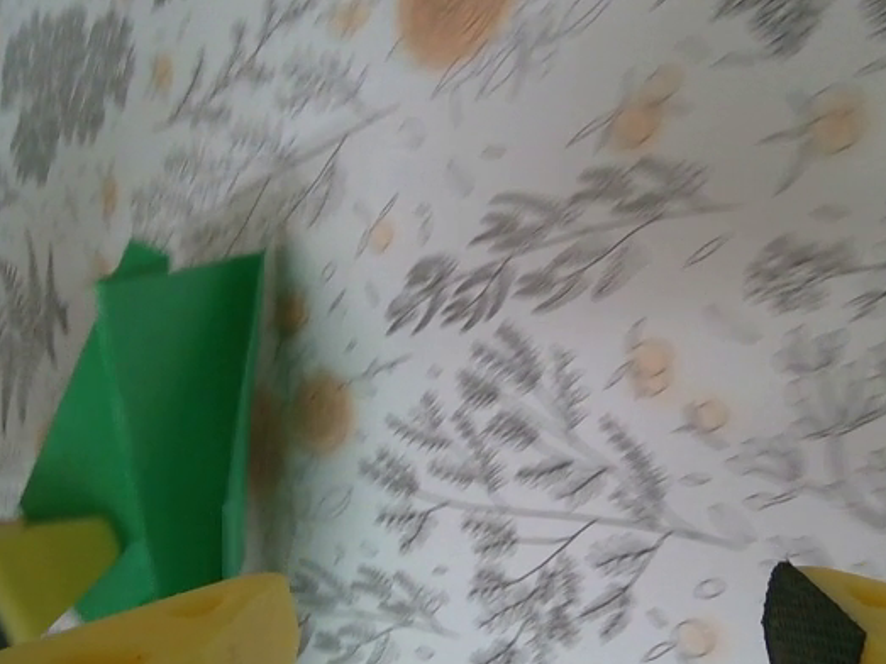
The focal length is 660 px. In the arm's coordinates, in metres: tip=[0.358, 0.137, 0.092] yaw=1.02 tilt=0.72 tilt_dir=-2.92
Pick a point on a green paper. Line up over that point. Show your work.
Green paper: at (143, 451)
Going straight down, the gripper lands at: (703, 507)
Error right in the image ≈ -0.149 m
Error up in the image ≈ 0.014 m
Image right, in the arm's axes = (cos(yaw), sin(yaw)) = (cos(1.02), sin(1.02)) = (0.523, 0.852)
Image up, in the arm's axes = (-sin(yaw), cos(yaw)) = (-0.852, 0.523)
Move = error right × image right + error up × image up = -0.149 × (0.523, 0.852) + 0.014 × (-0.852, 0.523) = (-0.090, -0.120) m
New position = tip + move = (0.358, 0.137) + (-0.090, -0.120) = (0.268, 0.017) m
Length of the move = √((-0.090)² + (-0.120)²) = 0.150 m
Already lined up (within 0.02 m)? 0.150 ≥ 0.02, so no
